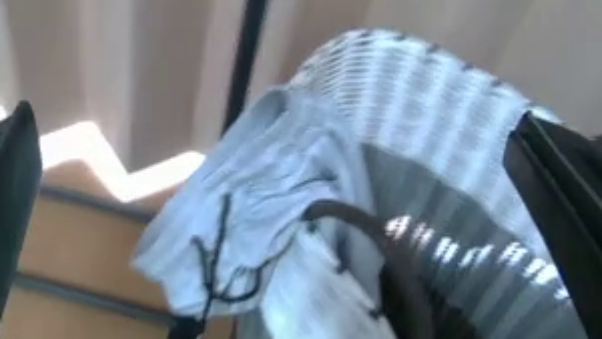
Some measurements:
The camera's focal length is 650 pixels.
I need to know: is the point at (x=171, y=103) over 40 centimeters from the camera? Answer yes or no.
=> yes
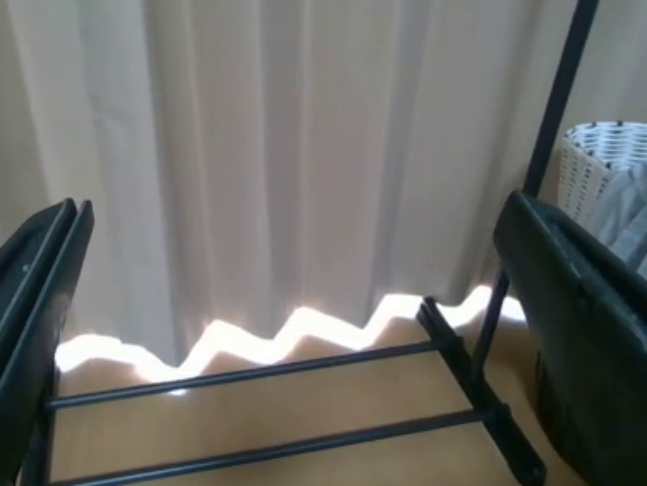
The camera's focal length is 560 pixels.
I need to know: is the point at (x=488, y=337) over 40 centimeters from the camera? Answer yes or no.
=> yes
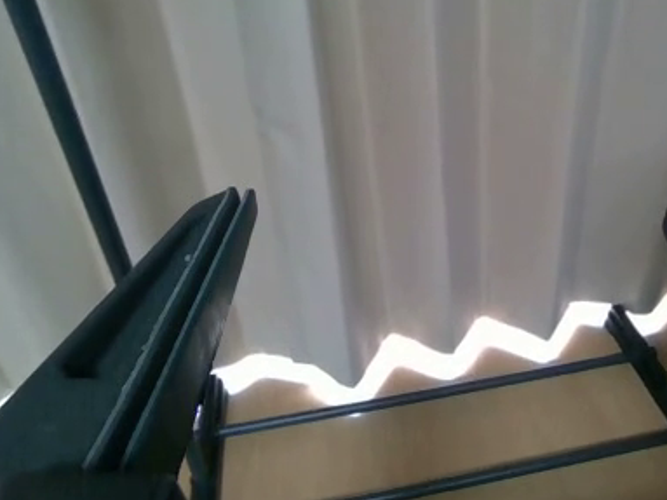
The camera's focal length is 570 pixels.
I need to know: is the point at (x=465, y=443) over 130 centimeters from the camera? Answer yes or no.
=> no
